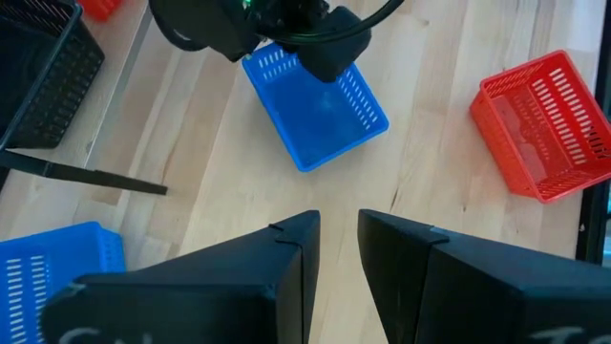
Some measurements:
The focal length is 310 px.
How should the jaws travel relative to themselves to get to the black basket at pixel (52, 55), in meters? 0.176 meters left, 0.061 meters up and 0.115 meters forward
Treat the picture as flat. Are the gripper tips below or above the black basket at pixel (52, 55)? below
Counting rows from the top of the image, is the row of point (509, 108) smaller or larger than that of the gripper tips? smaller
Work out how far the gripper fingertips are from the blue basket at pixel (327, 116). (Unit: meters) 0.322 meters
